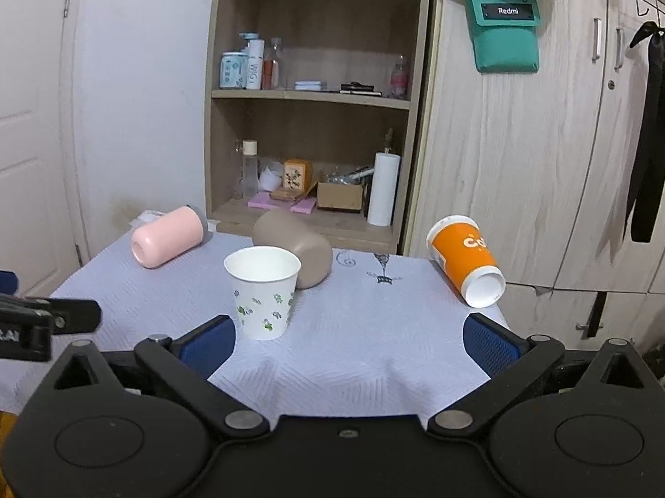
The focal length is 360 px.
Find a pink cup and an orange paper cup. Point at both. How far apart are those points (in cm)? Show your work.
Pink cup: at (168, 235), depth ≈ 43.5 cm
Orange paper cup: at (466, 259), depth ≈ 44.5 cm
Difference in the image plane ≈ 39.8 cm
Depth difference = 44.5 − 43.5 = 1.0 cm
Total distance = √(difference in the image plane² + depth difference²) = √(39.8² + 1.0²) = 39.8 cm
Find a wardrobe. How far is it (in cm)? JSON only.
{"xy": [566, 145], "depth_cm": 62.2}
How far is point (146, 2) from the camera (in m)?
0.915
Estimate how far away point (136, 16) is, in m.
0.936
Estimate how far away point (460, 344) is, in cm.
36.7
